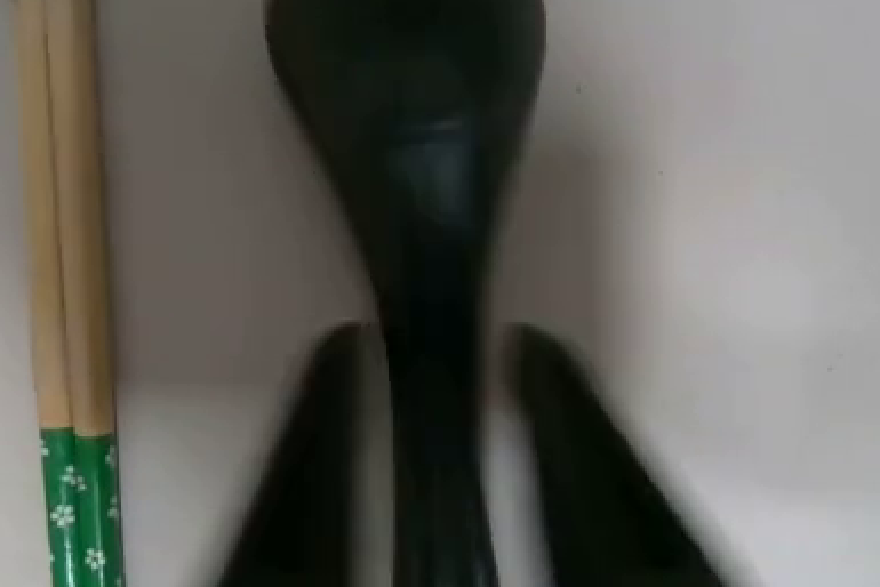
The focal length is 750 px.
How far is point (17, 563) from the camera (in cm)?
15.1
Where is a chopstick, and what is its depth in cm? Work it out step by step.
Position in the image: (72, 316)
Edges: (32, 354), (110, 350)
Apparent span = √((110 - 32)² + (354 - 350)²) = 78 px
Real span ≈ 1.3 cm
Distance from the camera = focal length × real span / apparent span = 750 × 1.3 / 78 = 12.5 cm
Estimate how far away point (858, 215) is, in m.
0.144
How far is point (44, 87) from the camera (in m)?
0.123
